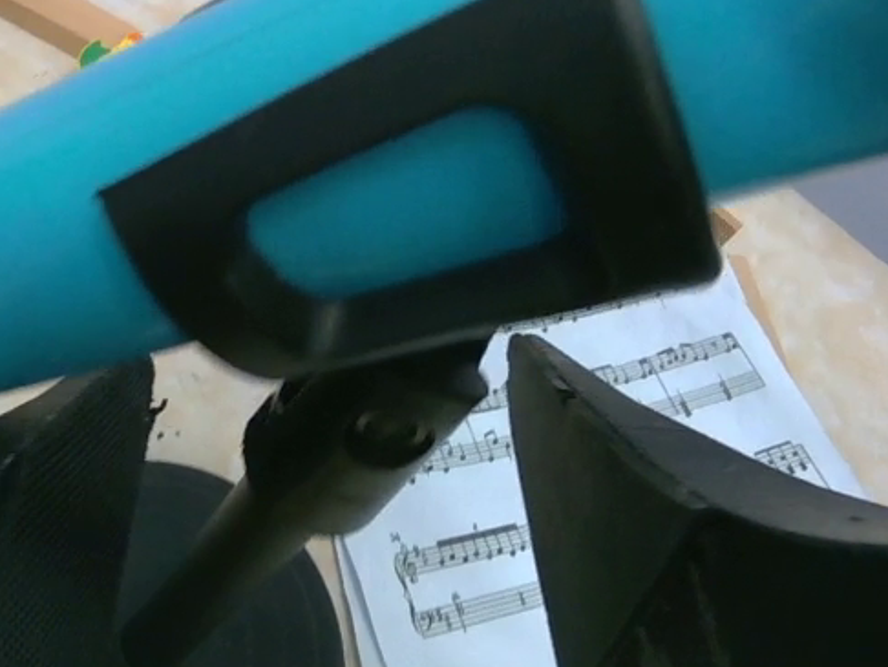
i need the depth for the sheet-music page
259 mm.
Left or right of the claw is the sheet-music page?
Right.
